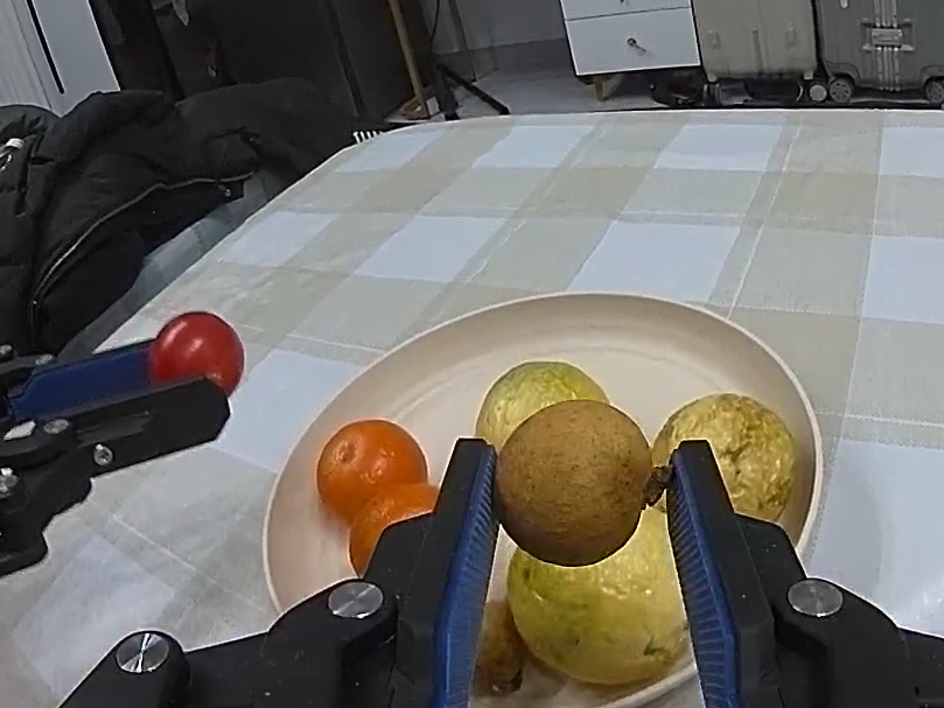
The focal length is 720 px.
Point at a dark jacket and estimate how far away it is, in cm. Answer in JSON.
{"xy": [128, 170], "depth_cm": 78.9}
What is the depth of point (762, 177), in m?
0.46
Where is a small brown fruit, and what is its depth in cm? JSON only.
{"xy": [577, 464], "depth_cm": 11.5}
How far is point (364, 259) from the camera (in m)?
0.48
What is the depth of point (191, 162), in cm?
88.2
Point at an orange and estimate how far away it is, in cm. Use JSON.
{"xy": [369, 454], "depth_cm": 25.1}
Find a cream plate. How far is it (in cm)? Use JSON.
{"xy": [654, 355], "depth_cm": 31.0}
